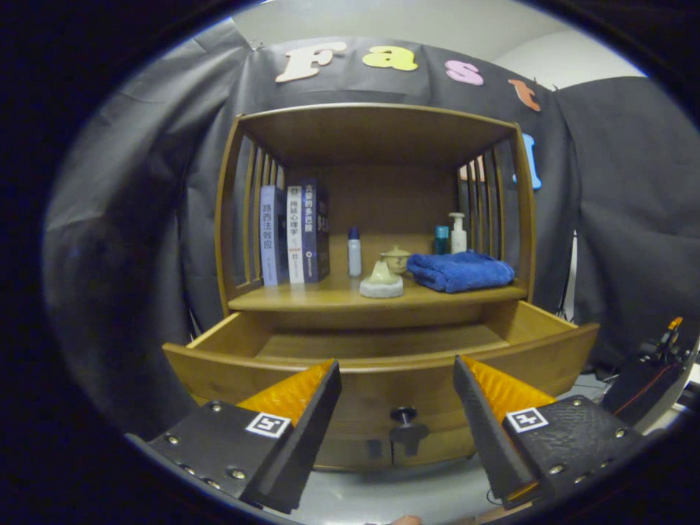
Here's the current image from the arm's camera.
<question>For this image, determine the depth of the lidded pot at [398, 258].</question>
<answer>~57.3 centimetres</answer>
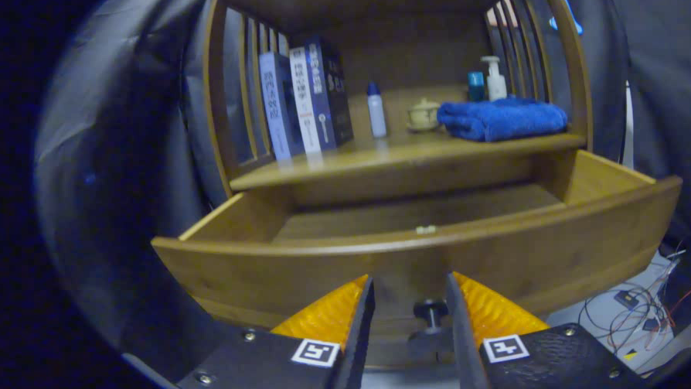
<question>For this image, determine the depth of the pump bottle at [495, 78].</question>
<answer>~43.5 centimetres</answer>
